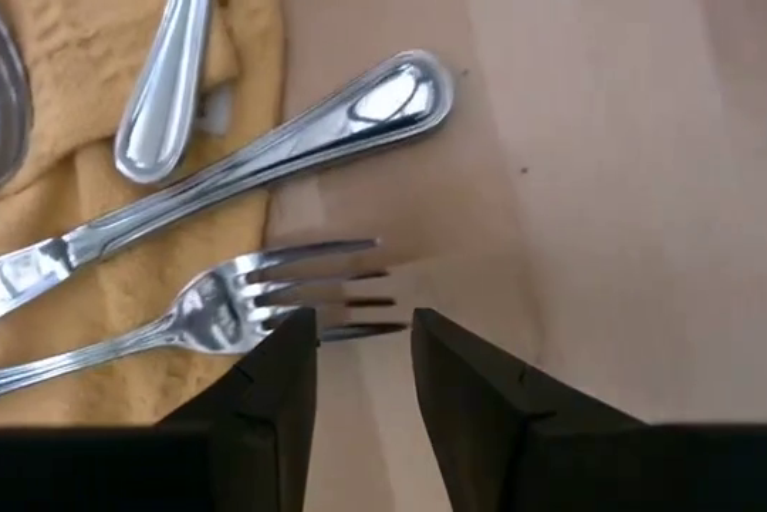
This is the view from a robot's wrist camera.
Question: gap between jaw tips and the knife located at [209, 192]?
Answer: 5.6 cm.

Question: How far forward along the gripper's pointing direction does the fork located at [195, 320] sit relative to the gripper's fingertips?
Answer: 2.1 cm.

Question: Do you need to move left to be aligned with the fork located at [195, 320]? Return a boolean.
Answer: True

